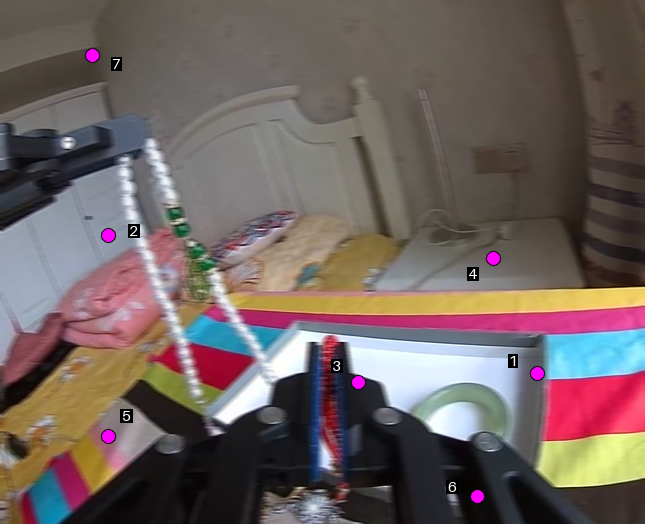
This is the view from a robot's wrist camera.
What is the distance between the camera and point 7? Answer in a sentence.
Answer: Looking through the camera, point 7 is about 67.2 inches away.
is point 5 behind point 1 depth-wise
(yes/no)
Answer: Yes.
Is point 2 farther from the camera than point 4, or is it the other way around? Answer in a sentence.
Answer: Of point 2 and point 4, the more remote from the camera is point 2.
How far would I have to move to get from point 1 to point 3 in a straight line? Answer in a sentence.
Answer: Point 1 and point 3 sit about 8.7 inches from each other.
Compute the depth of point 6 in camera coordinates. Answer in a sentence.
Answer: Along the camera's viewing axis, point 6 is 2.0 inches out.
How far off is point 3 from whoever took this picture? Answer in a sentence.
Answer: Relative to the camera, point 3 sits at a depth of 3.9 inches.
